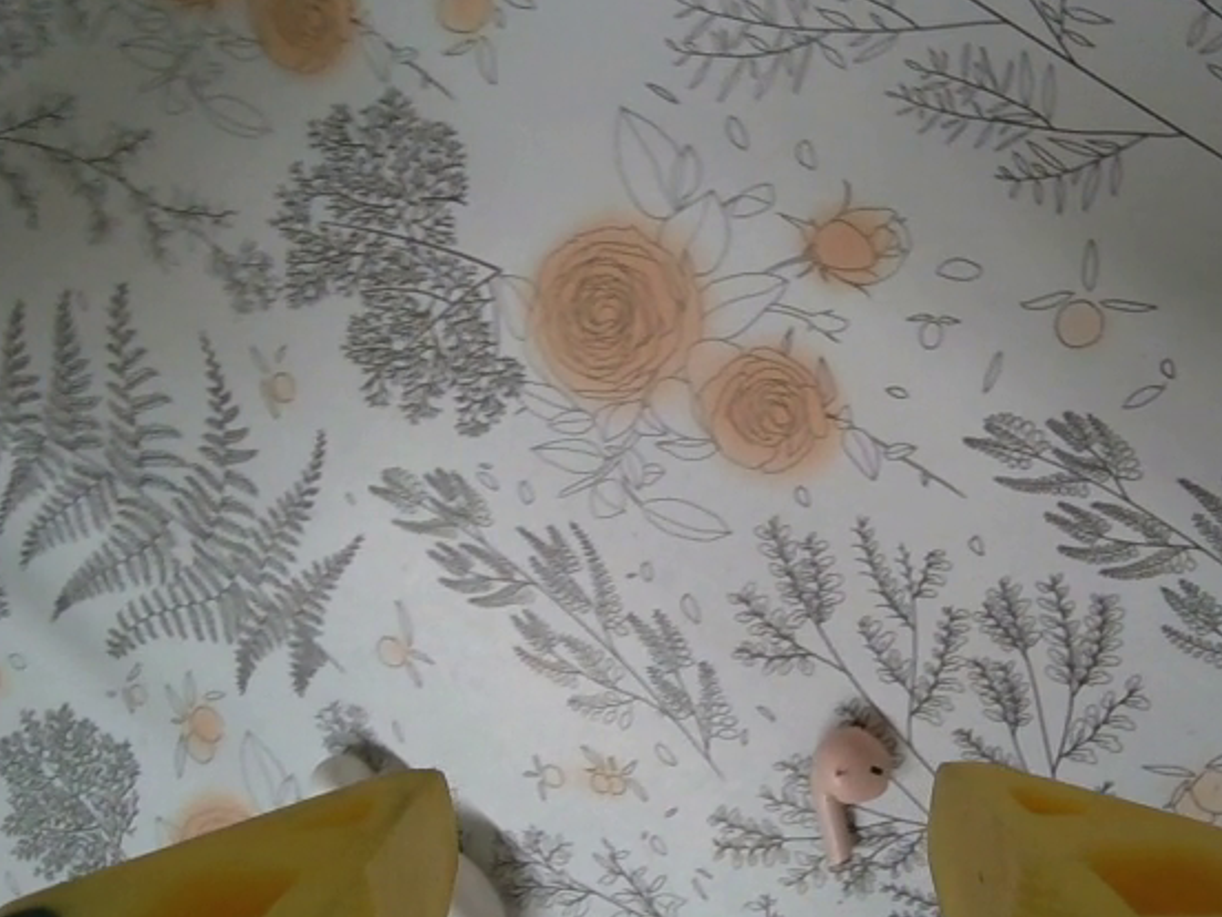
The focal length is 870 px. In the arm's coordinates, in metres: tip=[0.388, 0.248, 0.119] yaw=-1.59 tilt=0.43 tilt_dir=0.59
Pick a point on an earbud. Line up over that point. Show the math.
Earbud: pixel (848, 758)
Going straight down, the gripper lands at: (803, 595)
Error right in the image ≈ 0.011 m
Error up in the image ≈ -0.033 m
Image right, in the arm's axes = (cos(yaw), sin(yaw)) = (cos(-1.59), sin(-1.59)) = (-0.019, -1.000)
Image up, in the arm's axes = (-sin(yaw), cos(yaw)) = (1.000, -0.019)
Move = error right · image right + error up · image up = 0.011 · (-0.019, -1.000) + (-0.033) · (1.000, -0.019) = (-0.033, -0.010) m
Target = tip + move = (0.388, 0.248) + (-0.033, -0.010) = (0.355, 0.238) m
Distance to move = √((-0.033)² + (-0.010)²) = 0.034 m
Lined up already (within 0.02 m)? 0.034 ≥ 0.02, so no
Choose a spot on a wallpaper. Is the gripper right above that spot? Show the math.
Wallpaper: pixel (574, 375)
Going straight down, the gripper lands at: (803, 595)
Error right in the image ≈ -0.052 m
Error up in the image ≈ 0.050 m
Image right, in the arm's axes = (cos(yaw), sin(yaw)) = (cos(-1.59), sin(-1.59)) = (-0.019, -1.000)
Image up, in the arm's axes = (-sin(yaw), cos(yaw)) = (1.000, -0.019)
Move = error right · image right + error up · image up = -0.052 · (-0.019, -1.000) + 0.050 · (1.000, -0.019) = (0.051, 0.051) m
Target = tip + move = (0.388, 0.248) + (0.051, 0.051) = (0.439, 0.299) m
Distance to move = √(0.051² + 0.051²) = 0.072 m
Lined up (within 0.02 m)? 0.072 ≥ 0.02, so no
